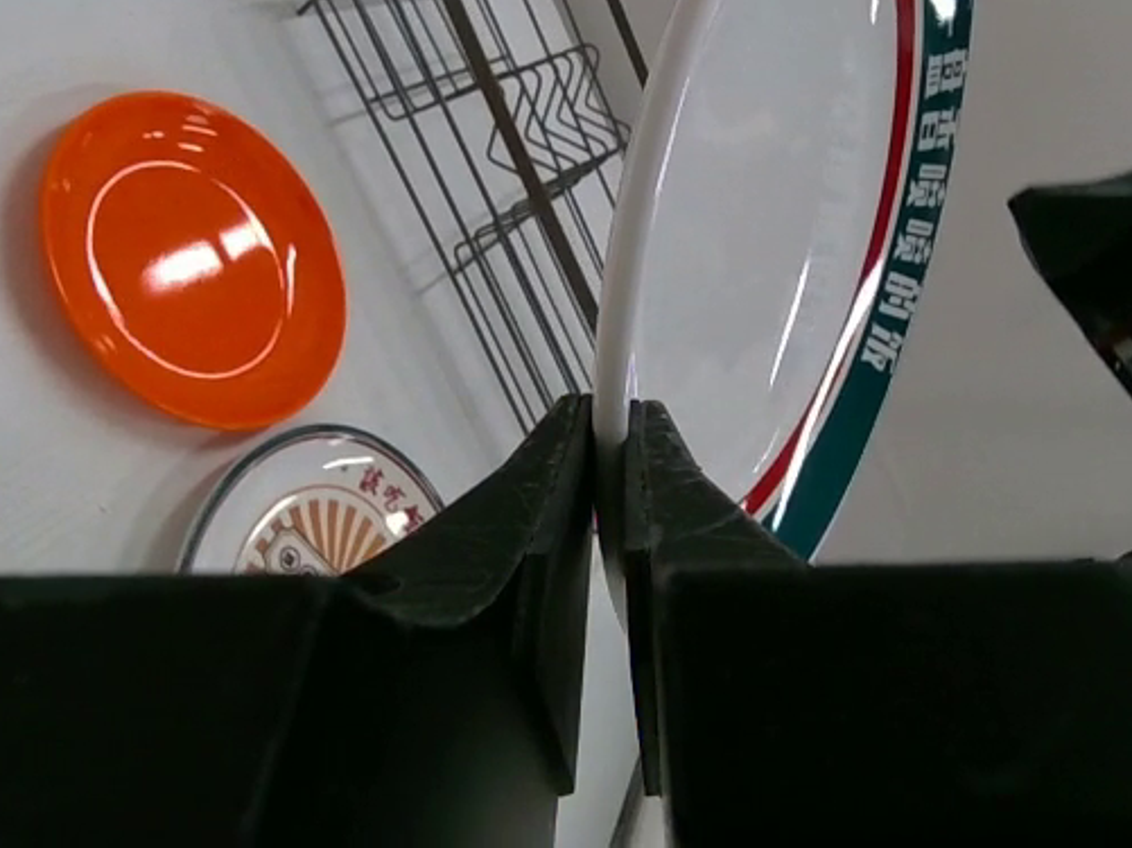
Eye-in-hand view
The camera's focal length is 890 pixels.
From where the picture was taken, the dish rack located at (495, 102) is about forty-seven centimetres away.
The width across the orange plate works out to fifteen centimetres.
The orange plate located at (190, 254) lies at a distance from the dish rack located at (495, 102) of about seventeen centimetres.
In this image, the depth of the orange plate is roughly thirty-eight centimetres.
